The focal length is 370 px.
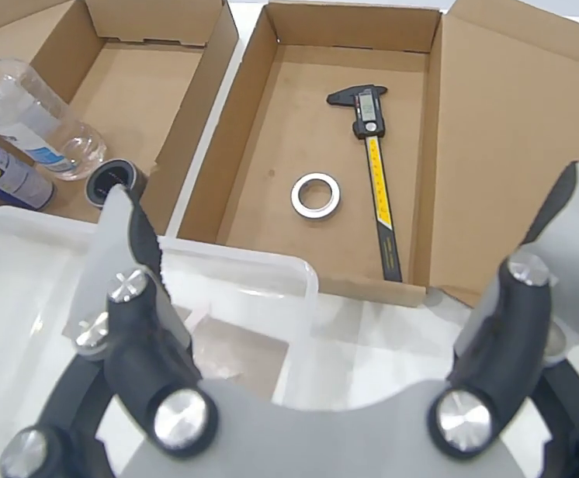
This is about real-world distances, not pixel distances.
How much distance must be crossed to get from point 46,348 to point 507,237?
43.5 centimetres

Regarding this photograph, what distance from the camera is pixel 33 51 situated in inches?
17.57

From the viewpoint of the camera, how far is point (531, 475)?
28.9 centimetres

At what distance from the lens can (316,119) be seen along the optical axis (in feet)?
1.375

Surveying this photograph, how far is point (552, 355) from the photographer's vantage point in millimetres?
83

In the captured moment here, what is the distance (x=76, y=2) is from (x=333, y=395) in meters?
0.567

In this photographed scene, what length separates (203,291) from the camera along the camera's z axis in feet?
1.243

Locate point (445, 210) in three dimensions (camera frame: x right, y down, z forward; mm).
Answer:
(128, -22, 295)

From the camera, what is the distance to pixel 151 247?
0.108 metres

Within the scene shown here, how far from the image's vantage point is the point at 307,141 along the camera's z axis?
41.2cm

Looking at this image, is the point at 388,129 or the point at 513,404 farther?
the point at 388,129

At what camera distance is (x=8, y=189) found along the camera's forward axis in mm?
391

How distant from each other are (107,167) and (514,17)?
1.551 feet

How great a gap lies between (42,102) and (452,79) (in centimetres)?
39.8

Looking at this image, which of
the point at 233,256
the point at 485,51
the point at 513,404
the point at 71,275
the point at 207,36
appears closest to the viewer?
the point at 513,404

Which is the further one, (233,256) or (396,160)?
(396,160)

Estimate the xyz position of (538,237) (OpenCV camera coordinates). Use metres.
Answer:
(0.059, 0.000, 0.083)

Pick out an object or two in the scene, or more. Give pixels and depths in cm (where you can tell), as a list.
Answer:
- metal ring (316, 195)
- caliper (375, 164): 37.8 cm
